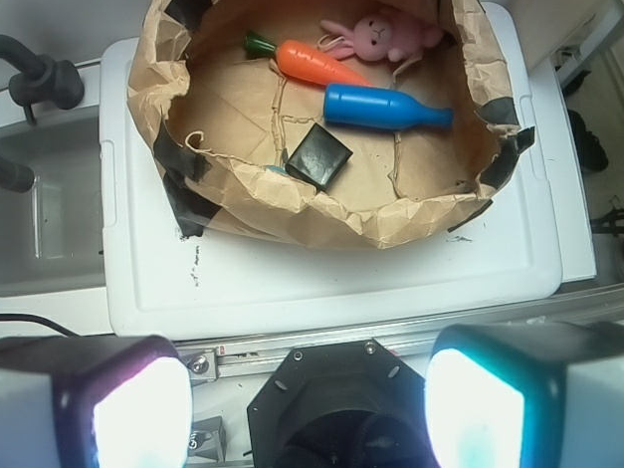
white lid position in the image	(323, 275)
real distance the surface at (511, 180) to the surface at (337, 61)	19.2 centimetres.
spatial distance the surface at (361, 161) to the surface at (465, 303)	15.5 centimetres.
